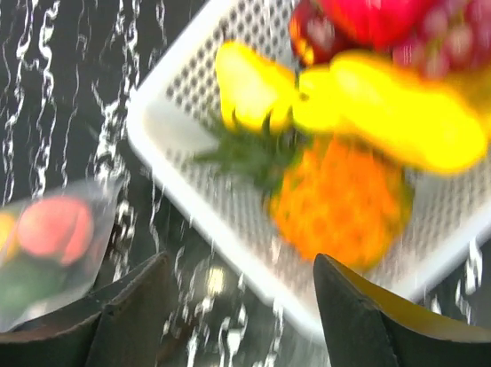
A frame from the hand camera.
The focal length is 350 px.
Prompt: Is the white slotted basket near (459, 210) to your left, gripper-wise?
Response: no

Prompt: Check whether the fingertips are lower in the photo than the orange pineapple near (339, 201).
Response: yes

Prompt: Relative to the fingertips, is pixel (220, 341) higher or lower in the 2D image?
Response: lower

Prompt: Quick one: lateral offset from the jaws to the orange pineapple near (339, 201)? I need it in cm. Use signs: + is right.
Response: 6.7

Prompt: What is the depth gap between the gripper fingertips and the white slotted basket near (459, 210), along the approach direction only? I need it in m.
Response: 0.073

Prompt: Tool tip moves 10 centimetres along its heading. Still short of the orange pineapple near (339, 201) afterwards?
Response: no

